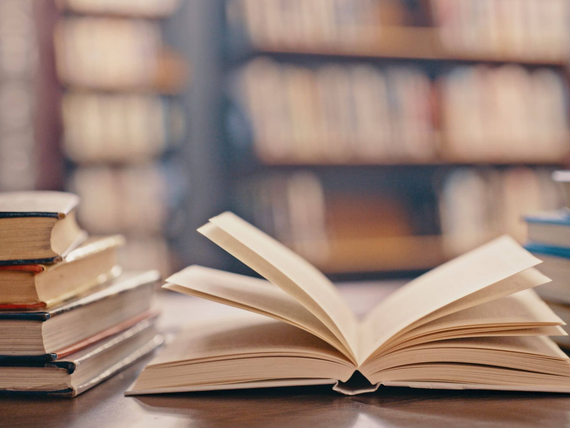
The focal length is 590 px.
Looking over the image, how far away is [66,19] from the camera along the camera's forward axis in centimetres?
261

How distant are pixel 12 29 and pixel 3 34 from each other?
0.07 metres

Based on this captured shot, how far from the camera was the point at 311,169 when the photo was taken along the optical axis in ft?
8.18

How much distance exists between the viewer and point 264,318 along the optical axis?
67 cm

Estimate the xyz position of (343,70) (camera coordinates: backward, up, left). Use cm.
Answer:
(-244, 59, -24)

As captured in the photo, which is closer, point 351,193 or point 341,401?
point 341,401

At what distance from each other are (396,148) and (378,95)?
229 millimetres

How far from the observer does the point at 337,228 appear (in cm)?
260

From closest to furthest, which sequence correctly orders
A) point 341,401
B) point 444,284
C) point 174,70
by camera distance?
1. point 341,401
2. point 444,284
3. point 174,70

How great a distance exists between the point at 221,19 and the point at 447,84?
981mm

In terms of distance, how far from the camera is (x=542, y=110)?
2565 millimetres

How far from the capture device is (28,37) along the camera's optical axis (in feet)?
8.80

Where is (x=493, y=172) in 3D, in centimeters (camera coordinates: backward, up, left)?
(-263, 19, -94)

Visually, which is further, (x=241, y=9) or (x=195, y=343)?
(x=241, y=9)

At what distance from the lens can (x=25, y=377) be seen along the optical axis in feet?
1.71

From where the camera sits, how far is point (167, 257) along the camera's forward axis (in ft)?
9.06

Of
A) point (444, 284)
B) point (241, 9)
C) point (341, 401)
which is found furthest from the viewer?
point (241, 9)

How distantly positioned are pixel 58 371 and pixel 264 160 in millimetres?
1847

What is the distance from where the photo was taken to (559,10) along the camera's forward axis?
8.25 feet

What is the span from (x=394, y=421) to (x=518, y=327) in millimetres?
138

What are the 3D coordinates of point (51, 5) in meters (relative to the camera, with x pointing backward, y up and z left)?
(-2.64, 0.90, 1.01)

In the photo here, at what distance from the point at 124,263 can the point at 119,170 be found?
16.6 inches

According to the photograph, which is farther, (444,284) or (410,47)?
(410,47)
